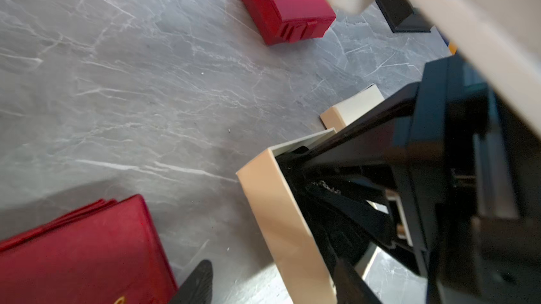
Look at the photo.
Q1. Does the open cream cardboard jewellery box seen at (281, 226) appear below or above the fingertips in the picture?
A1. above

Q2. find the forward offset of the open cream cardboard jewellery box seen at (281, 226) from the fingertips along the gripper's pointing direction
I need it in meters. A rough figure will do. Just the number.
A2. 0.03

